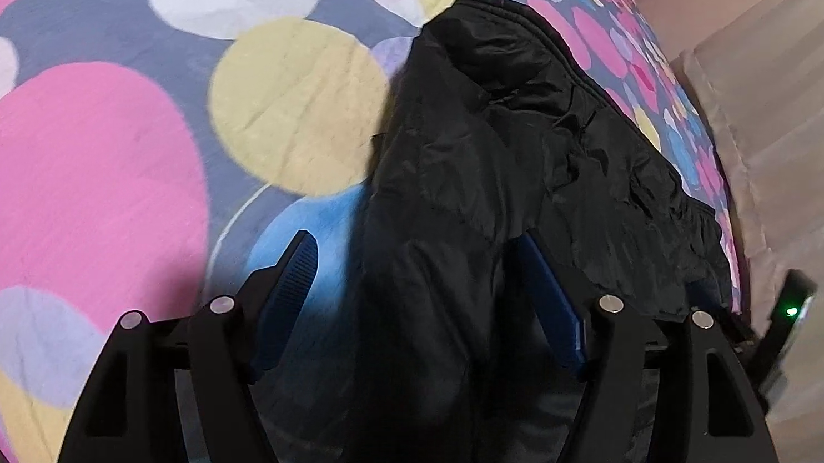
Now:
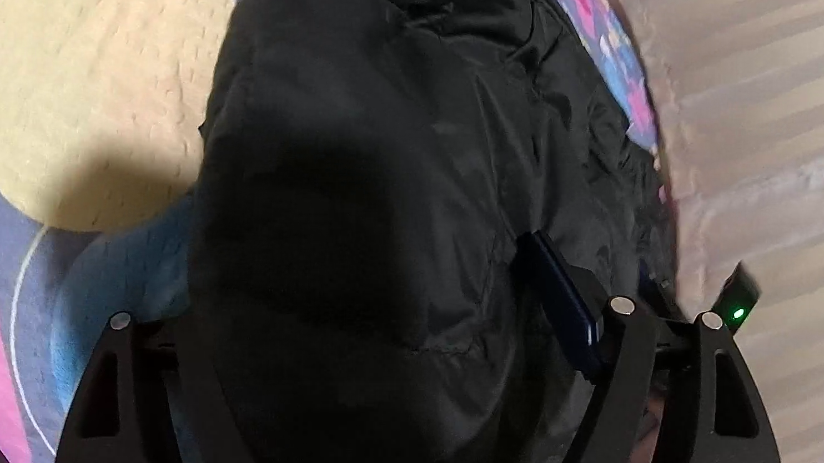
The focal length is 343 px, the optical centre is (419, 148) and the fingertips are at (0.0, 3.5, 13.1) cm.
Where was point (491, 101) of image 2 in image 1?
[544, 150]
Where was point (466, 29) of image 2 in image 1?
[526, 105]
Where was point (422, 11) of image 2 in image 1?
[500, 93]
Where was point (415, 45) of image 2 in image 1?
[496, 115]
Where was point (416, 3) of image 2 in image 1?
[496, 88]
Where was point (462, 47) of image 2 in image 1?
[524, 116]
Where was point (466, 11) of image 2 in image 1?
[525, 94]
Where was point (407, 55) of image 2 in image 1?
[492, 120]
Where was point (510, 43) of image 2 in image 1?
[556, 114]
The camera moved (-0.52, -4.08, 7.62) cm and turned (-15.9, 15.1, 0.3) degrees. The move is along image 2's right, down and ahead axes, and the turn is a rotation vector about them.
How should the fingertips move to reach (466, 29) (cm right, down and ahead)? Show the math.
In image 1: (526, 105)
Lens distortion: too large to triangulate
Estimated depth ≈ 13.8 cm
Right of the camera ≈ 2.0 cm
Down from the camera ≈ -5.0 cm
From the fingertips = (right, down, depth) − fingertips = (2.0, -5.0, 13.8) − (0.0, 3.5, 13.1) = (2.0, -8.5, 0.7) cm
Between the fingers? no
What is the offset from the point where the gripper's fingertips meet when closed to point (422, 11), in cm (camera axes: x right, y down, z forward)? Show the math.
In image 1: (500, 93)
Lens distortion: too large to triangulate
Estimated depth ≈ 13.0 cm
Right of the camera ≈ 0.1 cm
Down from the camera ≈ -5.5 cm
From the fingertips = (right, down, depth) − fingertips = (0.1, -5.5, 13.0) − (0.0, 3.5, 13.1) = (0.1, -9.0, -0.1) cm
Between the fingers? no
